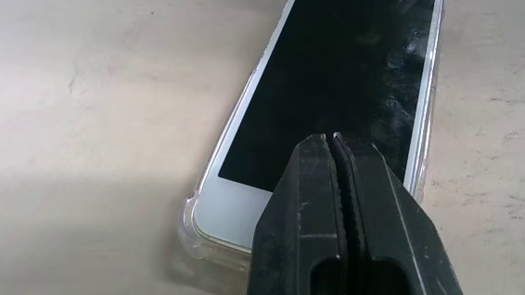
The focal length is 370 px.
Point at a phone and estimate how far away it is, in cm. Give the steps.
Location: (347, 65)
Edges: (248, 81), (422, 167)
Size in pixels = sqrt((422 - 248)**2 + (167 - 81)**2) = 194 px
True size ~ 6.2 cm
Distance = focal length * true size / size in pixels = 370 * 6.2 / 194 = 11.8 cm
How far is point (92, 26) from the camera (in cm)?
15.0
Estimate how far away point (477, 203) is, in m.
0.10
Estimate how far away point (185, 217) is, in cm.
9.9
